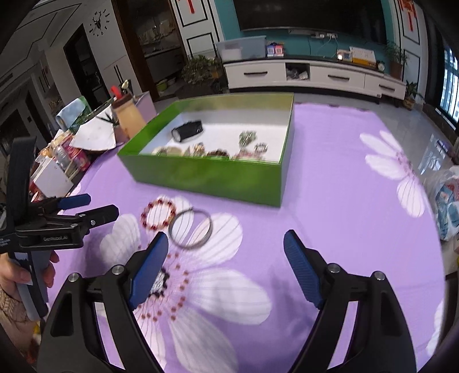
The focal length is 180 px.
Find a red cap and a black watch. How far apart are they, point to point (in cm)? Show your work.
Red cap: at (116, 91), depth: about 35.9 cm
Black watch: at (188, 131), depth: about 36.1 cm
Offset across the image: about 25.8 cm
Depth offset = 36.1 - 35.9 = 0.2 cm
Straight-line distance = sqrt(offset across the image^2 + depth offset^2) = sqrt(25.8^2 + 0.2^2) = 25.8 cm
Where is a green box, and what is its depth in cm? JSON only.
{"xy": [206, 175], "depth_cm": 21.7}
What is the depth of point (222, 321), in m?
0.140
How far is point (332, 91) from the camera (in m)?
1.373
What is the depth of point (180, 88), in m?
1.694
